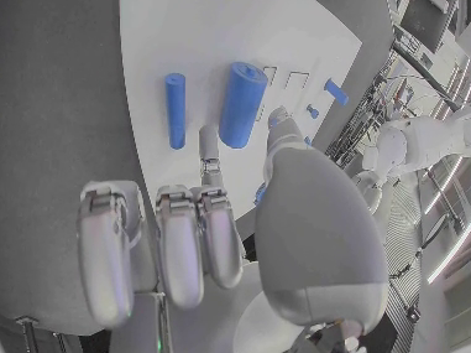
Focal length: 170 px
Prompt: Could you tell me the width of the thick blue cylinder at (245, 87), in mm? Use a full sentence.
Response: A gripper closing on the thick blue cylinder at (245, 87) needs an opening of about 30 mm.

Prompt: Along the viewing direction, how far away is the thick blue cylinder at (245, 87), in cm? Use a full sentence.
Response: The z-distance from the camera to the thick blue cylinder at (245, 87) is 12.5 cm.

